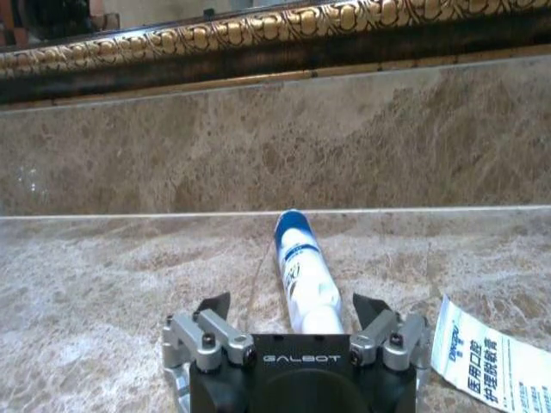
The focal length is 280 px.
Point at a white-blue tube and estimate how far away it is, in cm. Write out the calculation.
Position in the image: (303, 274)
Opposite edges: (280, 279), (328, 268)
Size in pixels = √((328 − 280)² + (279 − 268)²) = 49 px
Physical size ≈ 3.9 cm
Distance = focal length × physical size ÷ size in pixels = 280 × 3.9 ÷ 49 = 22.3 cm
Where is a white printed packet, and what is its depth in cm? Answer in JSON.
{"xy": [490, 359], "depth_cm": 18.0}
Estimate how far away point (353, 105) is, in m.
0.311
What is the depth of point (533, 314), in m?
0.205
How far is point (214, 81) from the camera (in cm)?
33.2
